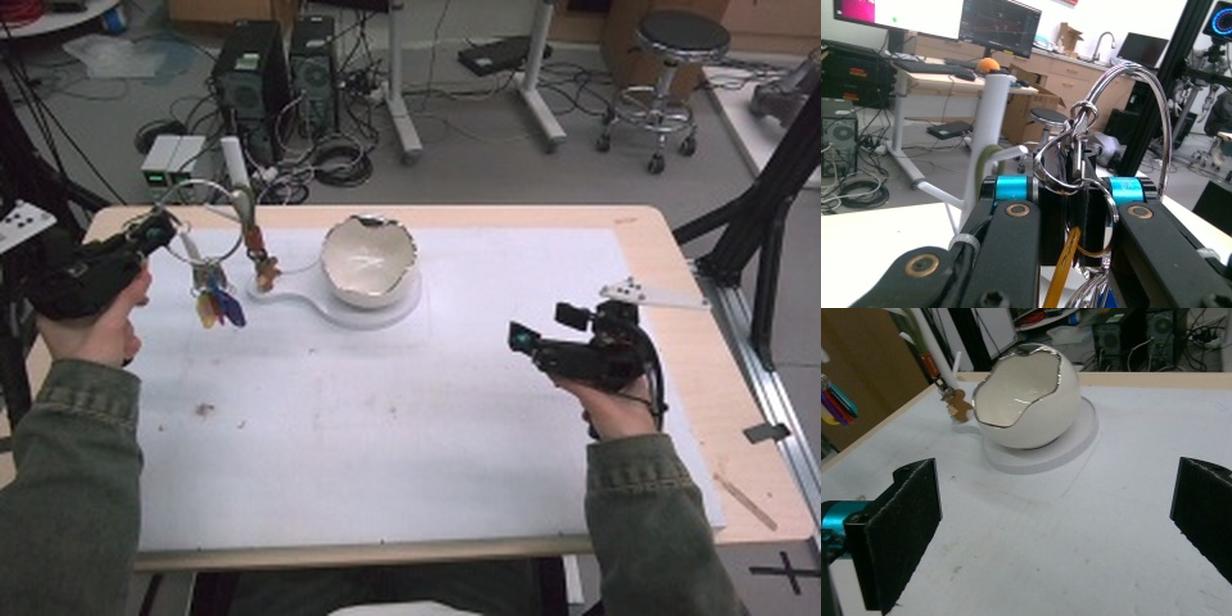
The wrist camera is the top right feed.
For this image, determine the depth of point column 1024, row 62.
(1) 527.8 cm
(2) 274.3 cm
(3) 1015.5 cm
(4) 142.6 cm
2
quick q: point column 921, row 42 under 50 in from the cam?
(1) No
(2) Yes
1
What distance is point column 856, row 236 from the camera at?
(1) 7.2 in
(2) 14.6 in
2
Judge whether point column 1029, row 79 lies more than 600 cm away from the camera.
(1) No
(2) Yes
1
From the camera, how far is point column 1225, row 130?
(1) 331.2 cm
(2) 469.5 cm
1
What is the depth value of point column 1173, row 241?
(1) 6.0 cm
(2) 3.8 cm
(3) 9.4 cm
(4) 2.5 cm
1
